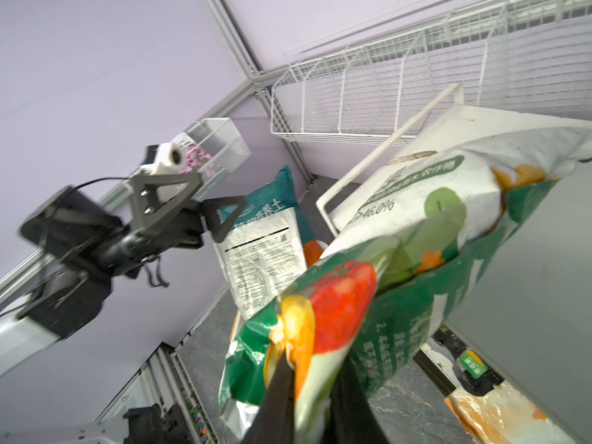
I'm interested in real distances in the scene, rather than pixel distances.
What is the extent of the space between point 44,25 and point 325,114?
1.979 ft

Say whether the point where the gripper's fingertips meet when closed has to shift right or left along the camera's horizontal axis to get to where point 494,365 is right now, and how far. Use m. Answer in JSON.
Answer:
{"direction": "right", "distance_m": 0.101}

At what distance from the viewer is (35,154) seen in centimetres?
54.5

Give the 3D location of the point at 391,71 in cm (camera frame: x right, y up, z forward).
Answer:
(18.7, 27.5, 46.9)

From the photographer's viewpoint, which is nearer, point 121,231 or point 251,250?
point 121,231

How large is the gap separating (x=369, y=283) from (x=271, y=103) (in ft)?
2.633

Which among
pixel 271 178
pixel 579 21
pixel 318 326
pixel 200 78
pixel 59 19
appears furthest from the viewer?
pixel 271 178

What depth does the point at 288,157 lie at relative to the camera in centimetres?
93.4

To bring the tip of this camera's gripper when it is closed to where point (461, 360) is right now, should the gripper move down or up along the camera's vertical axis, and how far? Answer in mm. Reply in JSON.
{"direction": "down", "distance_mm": 76}

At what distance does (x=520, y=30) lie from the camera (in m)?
0.308

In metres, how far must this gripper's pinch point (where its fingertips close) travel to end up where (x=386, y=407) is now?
0.434

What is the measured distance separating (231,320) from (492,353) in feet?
2.256

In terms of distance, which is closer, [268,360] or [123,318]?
[268,360]

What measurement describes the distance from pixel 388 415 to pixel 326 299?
1.524ft

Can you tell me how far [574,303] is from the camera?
0.413 feet

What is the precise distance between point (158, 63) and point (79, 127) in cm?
22.7

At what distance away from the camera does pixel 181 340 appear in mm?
776

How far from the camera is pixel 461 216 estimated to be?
0.274 feet

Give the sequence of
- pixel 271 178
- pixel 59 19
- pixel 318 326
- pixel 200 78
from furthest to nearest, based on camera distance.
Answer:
1. pixel 271 178
2. pixel 200 78
3. pixel 59 19
4. pixel 318 326

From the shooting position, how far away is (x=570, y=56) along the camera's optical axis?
0.959ft

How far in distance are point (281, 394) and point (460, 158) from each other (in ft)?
0.315

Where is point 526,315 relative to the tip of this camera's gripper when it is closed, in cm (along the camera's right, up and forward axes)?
(12.4, -0.1, 3.8)

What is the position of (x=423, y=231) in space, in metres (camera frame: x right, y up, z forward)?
(0.046, -0.003, 0.086)

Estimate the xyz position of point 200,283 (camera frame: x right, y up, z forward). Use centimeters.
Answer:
(-29.7, -18.0, 81.2)

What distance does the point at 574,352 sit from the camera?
0.116 m

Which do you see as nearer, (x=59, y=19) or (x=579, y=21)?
(x=579, y=21)

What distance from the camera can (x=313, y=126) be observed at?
29.50 inches
